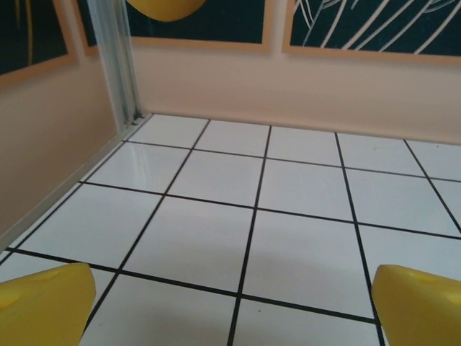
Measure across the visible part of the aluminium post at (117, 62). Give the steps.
Physical size ≈ 5.0 cm
Opposite edges: (103, 66), (132, 59)
Apparent size = √((132 - 103)² + (66 - 59)²) = 30 px
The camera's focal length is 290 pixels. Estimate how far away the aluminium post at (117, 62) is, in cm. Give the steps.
Distance from the camera = focal length × physical size / apparent size = 290 × 5.0 / 30 = 48.3 cm
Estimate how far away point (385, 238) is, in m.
0.26
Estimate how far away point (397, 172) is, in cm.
35.4
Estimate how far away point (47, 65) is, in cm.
35.4
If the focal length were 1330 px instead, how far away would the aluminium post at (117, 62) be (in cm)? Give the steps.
Distance from the camera = focal length × physical size / apparent size = 1330 × 5.0 / 30 = 221.7 cm
